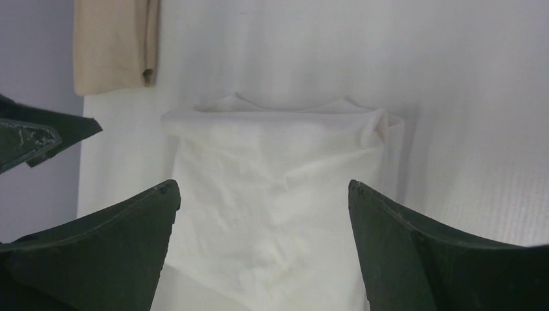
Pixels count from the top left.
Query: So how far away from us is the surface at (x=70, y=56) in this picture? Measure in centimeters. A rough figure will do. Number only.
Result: 64
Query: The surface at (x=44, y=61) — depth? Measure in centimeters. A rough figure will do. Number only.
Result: 60
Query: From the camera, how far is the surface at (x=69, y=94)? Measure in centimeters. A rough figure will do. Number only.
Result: 65
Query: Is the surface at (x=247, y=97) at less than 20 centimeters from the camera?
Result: no
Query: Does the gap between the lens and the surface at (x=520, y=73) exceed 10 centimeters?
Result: yes
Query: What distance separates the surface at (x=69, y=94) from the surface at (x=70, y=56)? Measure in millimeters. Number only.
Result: 88
